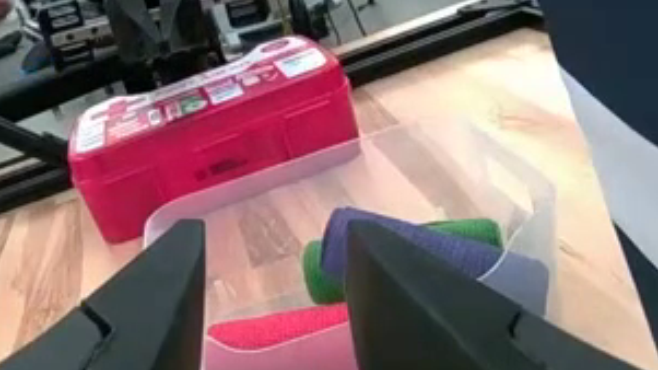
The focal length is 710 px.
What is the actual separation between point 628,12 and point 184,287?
0.14 meters

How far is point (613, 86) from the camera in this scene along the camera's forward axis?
0.21m

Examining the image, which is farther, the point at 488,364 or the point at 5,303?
the point at 5,303

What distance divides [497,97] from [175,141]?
0.29 meters

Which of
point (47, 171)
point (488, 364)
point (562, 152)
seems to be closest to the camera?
point (488, 364)

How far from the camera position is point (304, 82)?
584mm

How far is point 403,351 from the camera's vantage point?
0.09m

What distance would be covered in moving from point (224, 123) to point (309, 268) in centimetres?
19.9

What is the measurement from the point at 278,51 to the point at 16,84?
55.8 cm

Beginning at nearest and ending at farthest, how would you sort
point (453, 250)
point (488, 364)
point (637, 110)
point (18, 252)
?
point (488, 364) < point (637, 110) < point (453, 250) < point (18, 252)

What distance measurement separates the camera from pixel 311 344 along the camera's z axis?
0.34 m

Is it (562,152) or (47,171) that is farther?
(47,171)

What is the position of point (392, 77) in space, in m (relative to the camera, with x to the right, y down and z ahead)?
(0.067, -0.121, 0.807)

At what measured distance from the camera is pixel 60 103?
1.06 m

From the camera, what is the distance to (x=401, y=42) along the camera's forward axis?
2.863 ft

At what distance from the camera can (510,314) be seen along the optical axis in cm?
7.8

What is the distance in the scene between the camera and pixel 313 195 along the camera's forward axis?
19.58 inches

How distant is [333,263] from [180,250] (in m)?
0.29

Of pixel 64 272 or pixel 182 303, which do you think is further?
pixel 64 272

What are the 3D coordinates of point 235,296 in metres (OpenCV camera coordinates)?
(-0.064, 0.074, 0.474)

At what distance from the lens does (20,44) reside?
134.7cm

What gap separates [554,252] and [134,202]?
1.153ft

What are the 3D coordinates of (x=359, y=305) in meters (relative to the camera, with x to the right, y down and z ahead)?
(0.004, 0.016, 0.100)
